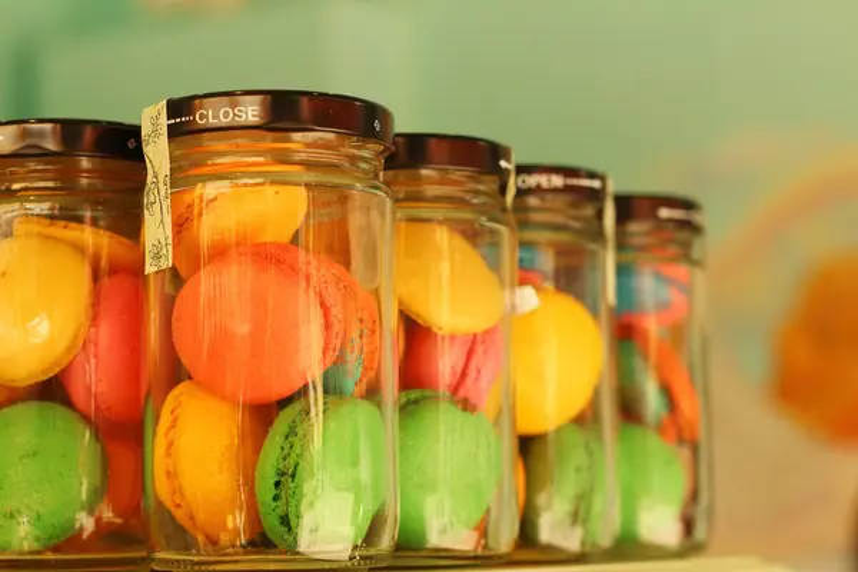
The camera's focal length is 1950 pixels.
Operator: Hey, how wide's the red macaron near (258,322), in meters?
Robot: 0.046 meters
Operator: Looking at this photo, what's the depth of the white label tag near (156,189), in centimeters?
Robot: 54.2 centimeters
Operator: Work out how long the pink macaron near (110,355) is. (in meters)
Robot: 0.043 meters
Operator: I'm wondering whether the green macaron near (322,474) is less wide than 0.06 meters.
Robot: yes
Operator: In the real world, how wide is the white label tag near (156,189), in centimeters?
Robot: 0.7 centimeters
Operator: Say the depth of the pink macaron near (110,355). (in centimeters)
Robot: 55.7 centimeters
